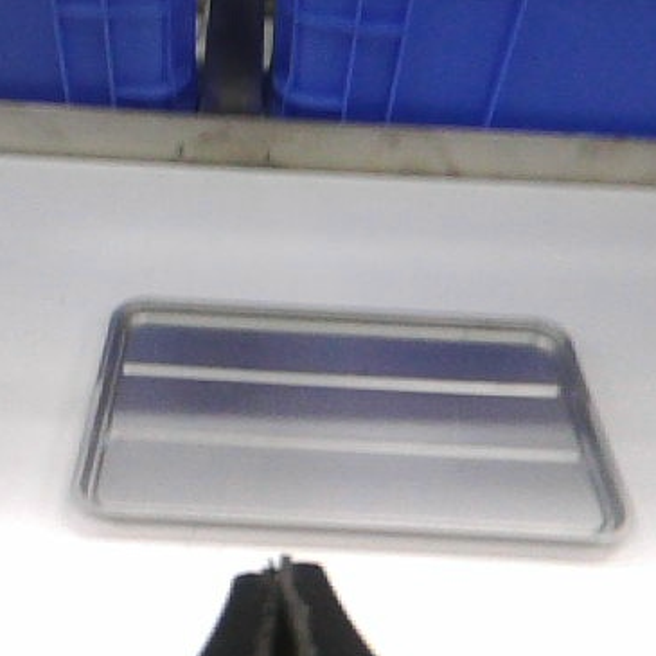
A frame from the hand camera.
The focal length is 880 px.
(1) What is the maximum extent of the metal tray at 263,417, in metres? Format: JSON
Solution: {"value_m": 0.236}
